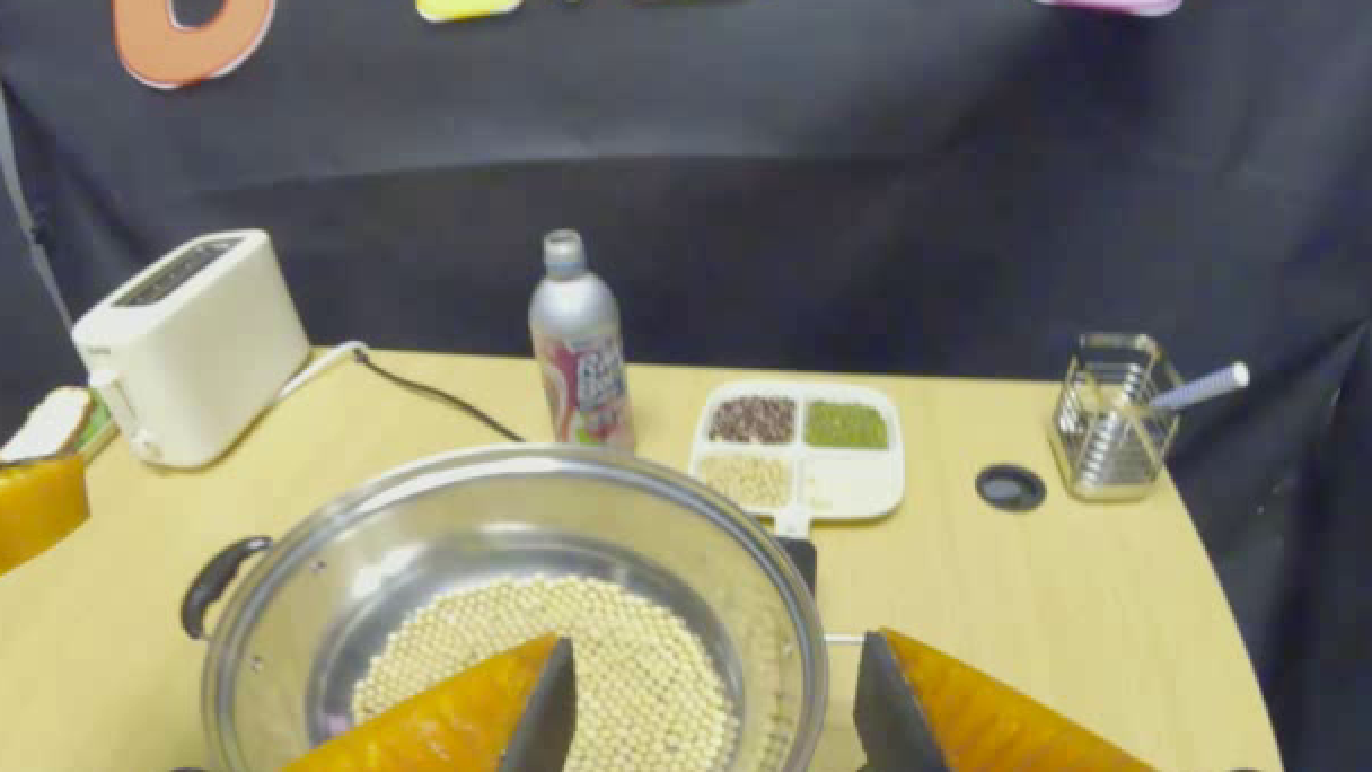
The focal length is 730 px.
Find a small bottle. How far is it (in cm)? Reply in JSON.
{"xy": [572, 310], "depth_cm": 48.6}
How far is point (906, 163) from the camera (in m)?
0.61
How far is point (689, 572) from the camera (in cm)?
33.7
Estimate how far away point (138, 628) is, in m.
0.36
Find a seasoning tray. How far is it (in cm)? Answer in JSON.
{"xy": [842, 484], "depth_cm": 50.8}
